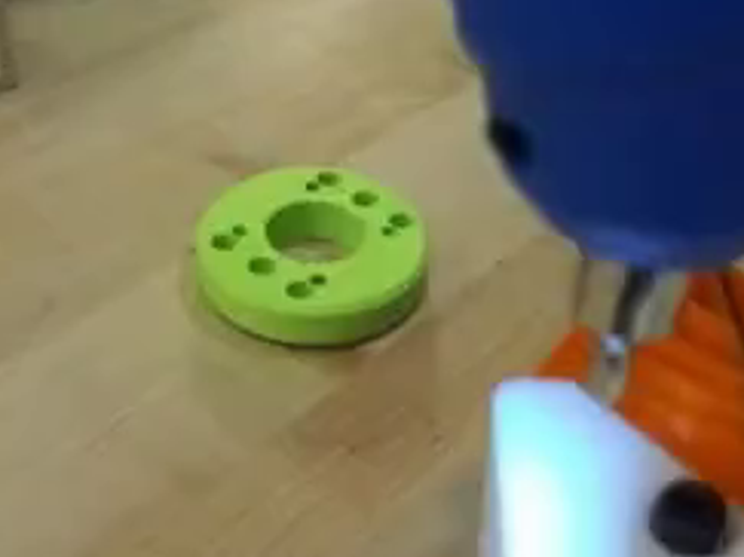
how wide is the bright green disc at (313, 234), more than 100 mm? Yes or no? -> No
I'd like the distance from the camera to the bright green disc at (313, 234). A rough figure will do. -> 44 cm
